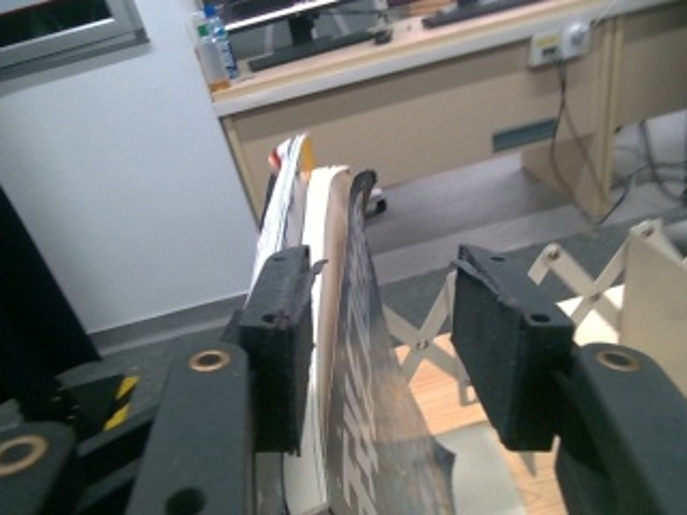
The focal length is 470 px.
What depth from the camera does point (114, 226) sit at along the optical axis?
1477 millimetres

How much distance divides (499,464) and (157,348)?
1497mm

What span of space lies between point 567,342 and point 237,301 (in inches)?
65.52

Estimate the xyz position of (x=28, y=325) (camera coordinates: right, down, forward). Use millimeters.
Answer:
(-884, 190, 1285)

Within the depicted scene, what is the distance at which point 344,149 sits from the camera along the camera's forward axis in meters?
1.475

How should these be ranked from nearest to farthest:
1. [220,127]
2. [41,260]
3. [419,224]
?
[41,260] → [220,127] → [419,224]

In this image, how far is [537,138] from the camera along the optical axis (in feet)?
5.096

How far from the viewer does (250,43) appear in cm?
166.9

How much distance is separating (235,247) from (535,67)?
3.656 ft

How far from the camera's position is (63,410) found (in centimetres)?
136.6

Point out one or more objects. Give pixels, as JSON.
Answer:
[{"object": "upright books", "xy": [331, 267]}]

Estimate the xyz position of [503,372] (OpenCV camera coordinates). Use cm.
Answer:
(2.7, 2.0, 8.0)

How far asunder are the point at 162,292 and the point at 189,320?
144 mm

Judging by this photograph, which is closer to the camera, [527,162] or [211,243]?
[211,243]

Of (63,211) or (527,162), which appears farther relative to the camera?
(527,162)

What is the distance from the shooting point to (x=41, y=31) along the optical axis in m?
1.189

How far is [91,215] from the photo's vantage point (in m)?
1.449

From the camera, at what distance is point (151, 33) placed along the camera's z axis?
1.216 m
